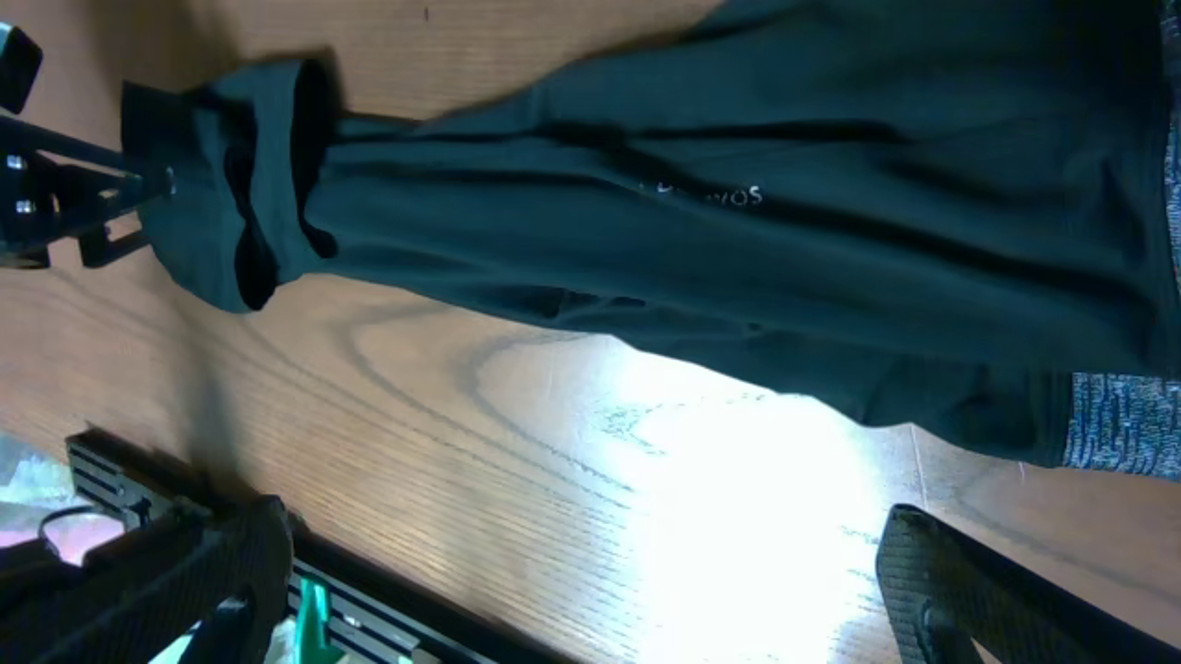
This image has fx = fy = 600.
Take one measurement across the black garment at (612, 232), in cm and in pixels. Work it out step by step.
Actual size ~ 47.9 cm
Edges: (148, 232), (1167, 232)
Size in pixels = 1167 - 148 = 1019 px
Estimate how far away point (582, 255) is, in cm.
26.3
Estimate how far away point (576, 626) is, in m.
0.340
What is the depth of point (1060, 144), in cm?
18.7
